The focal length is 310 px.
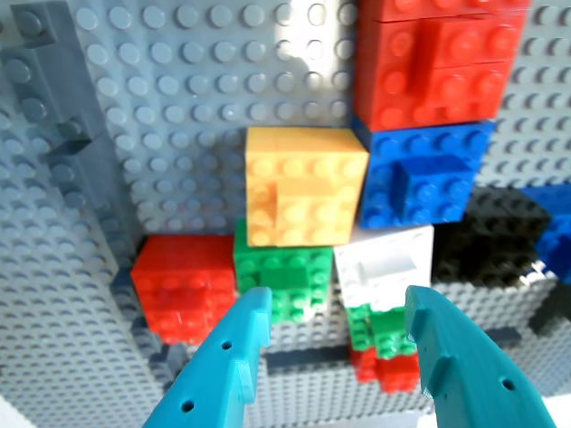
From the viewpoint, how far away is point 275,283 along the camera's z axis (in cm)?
9.1

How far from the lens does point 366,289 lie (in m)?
0.10

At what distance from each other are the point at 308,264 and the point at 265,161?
37 mm

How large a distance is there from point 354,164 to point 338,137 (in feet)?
0.04

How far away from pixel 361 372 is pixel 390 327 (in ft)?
0.14

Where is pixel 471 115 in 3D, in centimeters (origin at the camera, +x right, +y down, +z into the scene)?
(4.3, -2.3, 7.3)

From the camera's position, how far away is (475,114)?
0.237ft

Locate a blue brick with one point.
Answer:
(422, 175)

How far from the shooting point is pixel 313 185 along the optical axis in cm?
7.8

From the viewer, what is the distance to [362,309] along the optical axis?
0.12 metres

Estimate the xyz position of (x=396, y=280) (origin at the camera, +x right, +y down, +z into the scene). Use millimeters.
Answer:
(35, 21, 99)

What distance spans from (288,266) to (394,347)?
59mm

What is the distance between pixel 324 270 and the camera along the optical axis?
0.10m

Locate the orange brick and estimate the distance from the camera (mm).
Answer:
[304,187], 77 mm

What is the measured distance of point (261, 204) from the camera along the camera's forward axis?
0.08 m

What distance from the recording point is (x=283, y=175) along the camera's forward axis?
3.06 inches
